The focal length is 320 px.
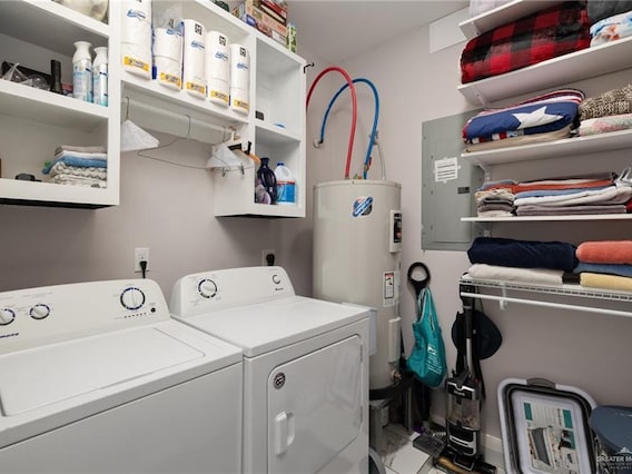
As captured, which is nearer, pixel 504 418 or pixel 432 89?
pixel 504 418

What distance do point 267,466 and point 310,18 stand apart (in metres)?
2.44

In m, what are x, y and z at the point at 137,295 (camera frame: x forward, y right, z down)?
(1.20, -0.68, 0.22)

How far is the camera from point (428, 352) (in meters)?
2.01

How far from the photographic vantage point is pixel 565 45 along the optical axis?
1.48 metres

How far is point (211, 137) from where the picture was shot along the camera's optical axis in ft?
5.58

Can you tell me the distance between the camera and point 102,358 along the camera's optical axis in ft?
2.90

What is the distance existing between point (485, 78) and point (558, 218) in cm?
80

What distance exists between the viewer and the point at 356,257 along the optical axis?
1839 millimetres

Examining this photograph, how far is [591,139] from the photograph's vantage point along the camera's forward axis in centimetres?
140

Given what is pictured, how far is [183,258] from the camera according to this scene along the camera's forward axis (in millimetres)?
1668

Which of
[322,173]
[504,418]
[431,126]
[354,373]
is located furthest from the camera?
[322,173]

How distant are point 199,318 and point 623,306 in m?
1.95

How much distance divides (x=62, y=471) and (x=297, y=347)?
26.6 inches

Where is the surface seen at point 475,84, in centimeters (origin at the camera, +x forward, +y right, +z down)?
(172, 83, -80)

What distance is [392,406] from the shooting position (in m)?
2.23

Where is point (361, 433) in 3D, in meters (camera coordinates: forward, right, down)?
(1.48, 0.20, 0.90)

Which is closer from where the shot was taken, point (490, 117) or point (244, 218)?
point (490, 117)

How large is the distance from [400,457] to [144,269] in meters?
1.79

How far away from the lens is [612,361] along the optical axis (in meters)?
1.63

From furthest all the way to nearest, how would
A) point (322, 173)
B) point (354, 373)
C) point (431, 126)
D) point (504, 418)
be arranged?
point (322, 173) → point (431, 126) → point (504, 418) → point (354, 373)

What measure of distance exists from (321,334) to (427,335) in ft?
3.50

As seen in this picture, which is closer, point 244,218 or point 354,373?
point 354,373
